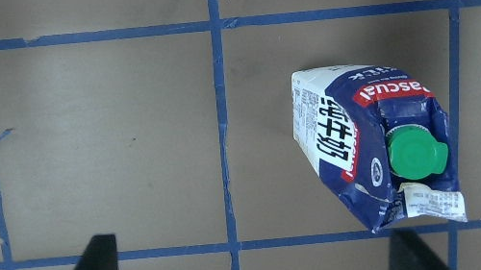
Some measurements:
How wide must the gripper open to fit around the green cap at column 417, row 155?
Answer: Around 4 centimeters
